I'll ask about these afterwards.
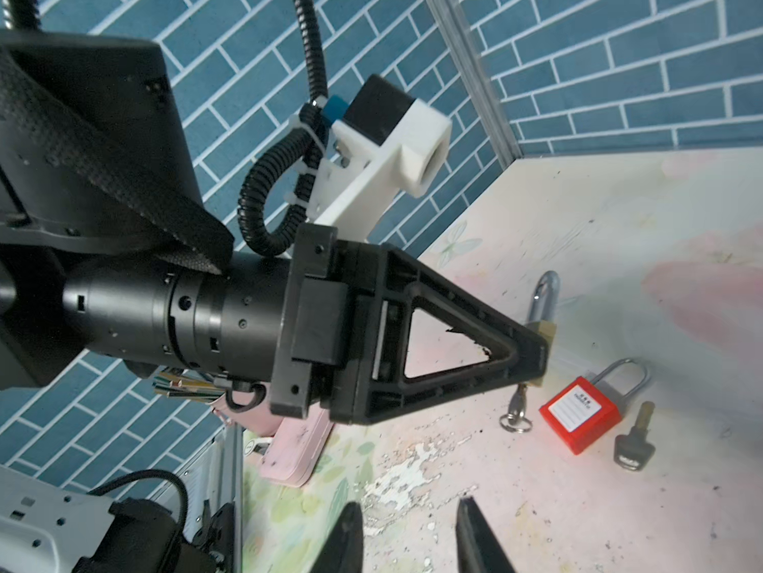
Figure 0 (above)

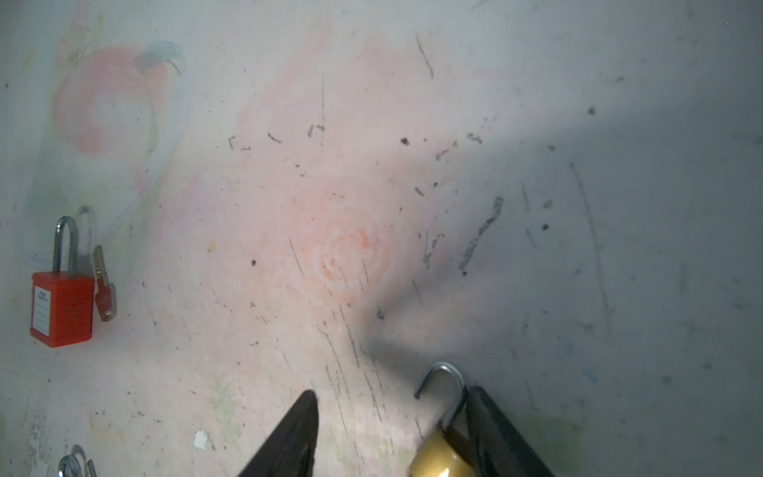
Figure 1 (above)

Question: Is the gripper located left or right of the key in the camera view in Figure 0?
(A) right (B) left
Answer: B

